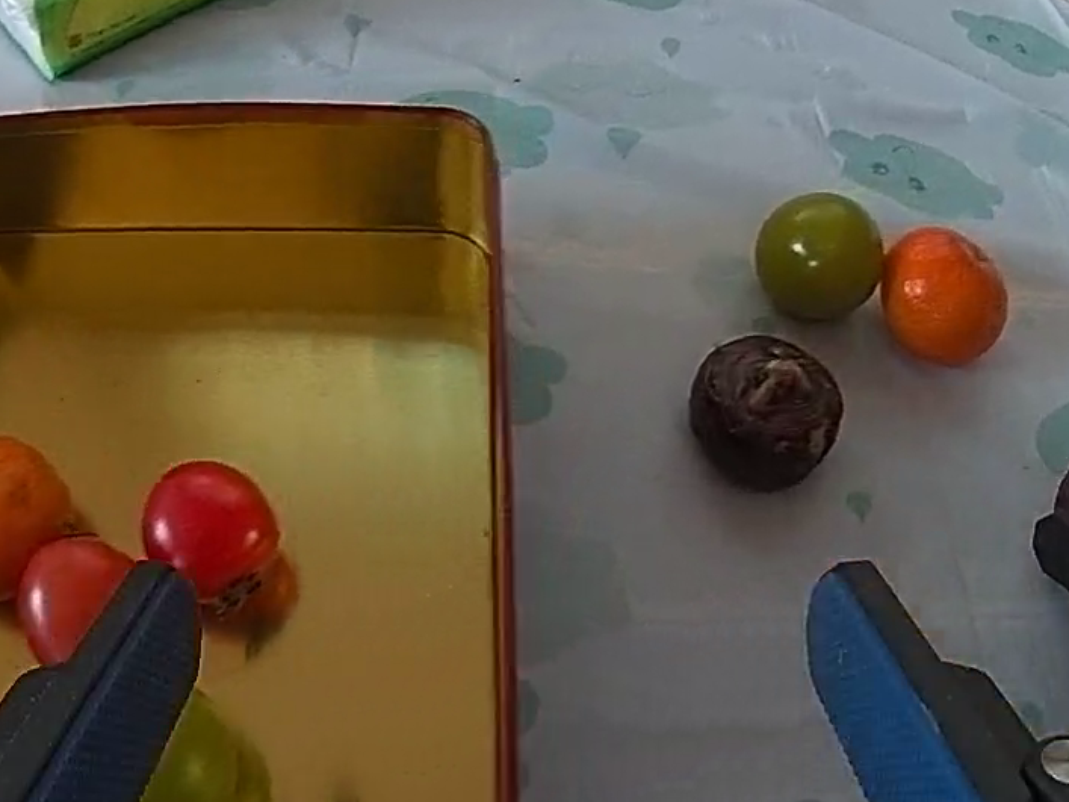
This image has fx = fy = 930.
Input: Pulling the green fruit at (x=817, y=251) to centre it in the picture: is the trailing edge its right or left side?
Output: right
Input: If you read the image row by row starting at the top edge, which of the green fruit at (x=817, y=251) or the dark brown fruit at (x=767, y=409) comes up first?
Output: the green fruit
